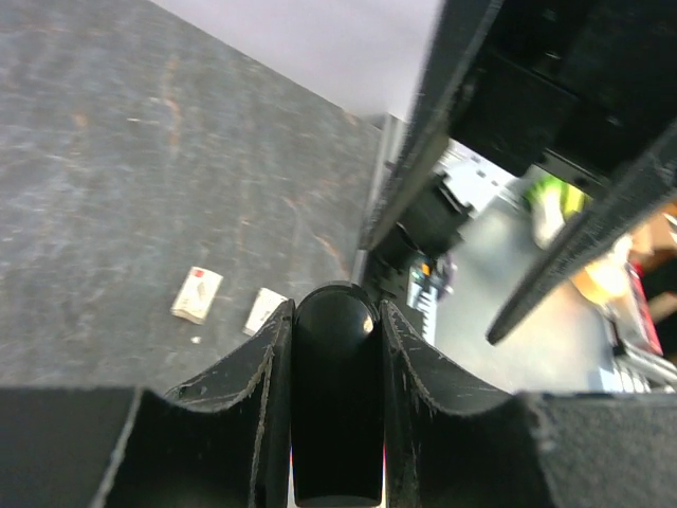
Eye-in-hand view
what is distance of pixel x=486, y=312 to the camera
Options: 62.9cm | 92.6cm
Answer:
62.9cm
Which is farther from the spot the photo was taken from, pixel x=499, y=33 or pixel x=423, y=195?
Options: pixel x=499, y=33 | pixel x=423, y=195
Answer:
pixel x=423, y=195
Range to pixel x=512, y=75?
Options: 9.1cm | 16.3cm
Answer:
16.3cm
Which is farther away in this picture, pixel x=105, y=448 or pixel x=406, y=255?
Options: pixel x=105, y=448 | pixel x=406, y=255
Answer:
pixel x=406, y=255
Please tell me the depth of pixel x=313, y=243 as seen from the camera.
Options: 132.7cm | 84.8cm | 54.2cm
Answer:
54.2cm
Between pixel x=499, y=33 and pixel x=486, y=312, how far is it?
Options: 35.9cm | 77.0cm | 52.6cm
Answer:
52.6cm
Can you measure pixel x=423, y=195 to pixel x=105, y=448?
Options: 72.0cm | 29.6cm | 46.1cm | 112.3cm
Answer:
46.1cm
